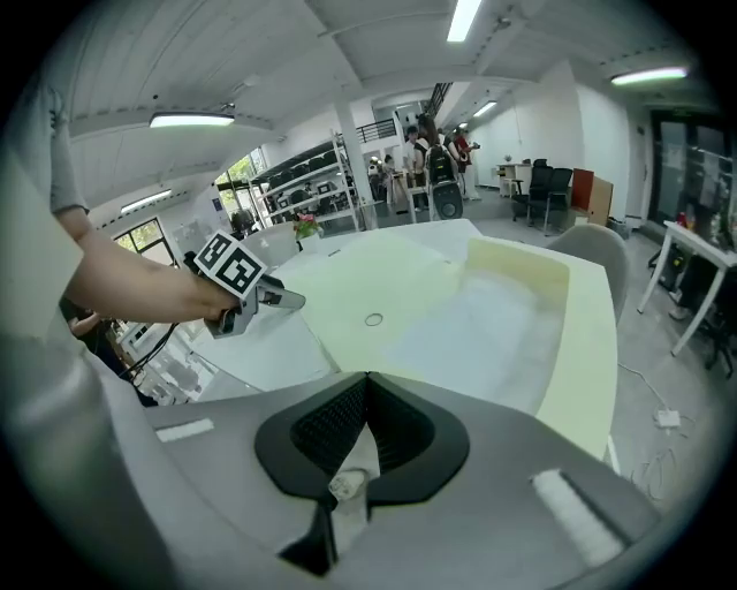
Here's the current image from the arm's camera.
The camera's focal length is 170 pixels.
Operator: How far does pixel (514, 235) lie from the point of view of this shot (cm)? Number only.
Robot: 206.0
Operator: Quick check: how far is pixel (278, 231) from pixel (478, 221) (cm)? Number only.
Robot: 338.2
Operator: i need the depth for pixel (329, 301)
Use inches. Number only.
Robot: 14.1
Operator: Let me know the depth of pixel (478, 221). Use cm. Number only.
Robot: 282.0
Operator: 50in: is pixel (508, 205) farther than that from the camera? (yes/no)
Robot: yes
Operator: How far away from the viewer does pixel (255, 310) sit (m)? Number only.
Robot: 0.246
